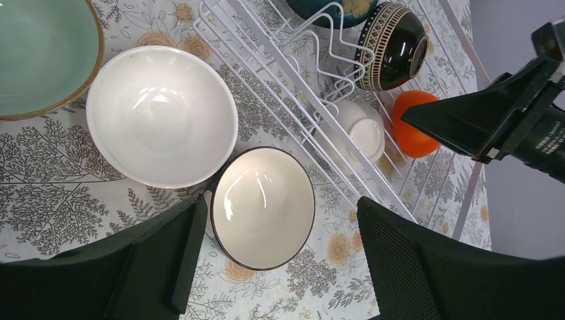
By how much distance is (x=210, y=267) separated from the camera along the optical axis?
29.5cm

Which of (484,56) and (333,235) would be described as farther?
(484,56)

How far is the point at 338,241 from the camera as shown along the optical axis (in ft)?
1.30

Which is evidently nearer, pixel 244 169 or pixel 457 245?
pixel 457 245

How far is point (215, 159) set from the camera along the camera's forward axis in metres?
0.26

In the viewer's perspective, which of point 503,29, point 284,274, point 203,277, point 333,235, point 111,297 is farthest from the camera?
point 503,29

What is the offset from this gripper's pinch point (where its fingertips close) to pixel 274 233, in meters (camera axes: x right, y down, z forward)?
(-0.008, 0.058, 0.161)

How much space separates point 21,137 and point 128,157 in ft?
0.27

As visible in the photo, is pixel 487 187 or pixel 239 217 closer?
pixel 239 217

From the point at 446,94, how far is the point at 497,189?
0.31m

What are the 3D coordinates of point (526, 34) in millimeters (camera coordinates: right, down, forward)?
(568, -302, 665)

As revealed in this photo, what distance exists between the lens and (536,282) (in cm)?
4.5

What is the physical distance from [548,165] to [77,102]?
1.438 ft

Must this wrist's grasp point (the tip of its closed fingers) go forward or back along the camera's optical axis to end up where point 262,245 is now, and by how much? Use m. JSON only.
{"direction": "forward", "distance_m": 0.150}

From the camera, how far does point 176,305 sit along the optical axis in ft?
0.35

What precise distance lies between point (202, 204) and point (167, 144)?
15.7cm

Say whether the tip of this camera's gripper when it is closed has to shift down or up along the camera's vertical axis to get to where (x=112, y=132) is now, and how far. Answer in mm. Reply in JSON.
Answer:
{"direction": "up", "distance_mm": 43}

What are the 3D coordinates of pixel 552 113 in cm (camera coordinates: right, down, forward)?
(25.0, -4.7, 26.5)

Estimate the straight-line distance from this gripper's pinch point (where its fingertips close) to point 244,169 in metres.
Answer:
0.16

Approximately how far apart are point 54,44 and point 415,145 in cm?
44.6

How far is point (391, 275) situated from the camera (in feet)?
0.33

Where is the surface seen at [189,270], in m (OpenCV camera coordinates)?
(-0.041, 0.046, 0.123)

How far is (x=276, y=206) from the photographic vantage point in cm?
32.6

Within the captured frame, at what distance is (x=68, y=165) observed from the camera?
0.24 metres

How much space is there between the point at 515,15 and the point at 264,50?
69.6 centimetres

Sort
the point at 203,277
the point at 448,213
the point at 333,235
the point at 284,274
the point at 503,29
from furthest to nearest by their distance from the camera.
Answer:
the point at 503,29 > the point at 448,213 > the point at 333,235 > the point at 284,274 > the point at 203,277

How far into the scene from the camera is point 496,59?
0.71m
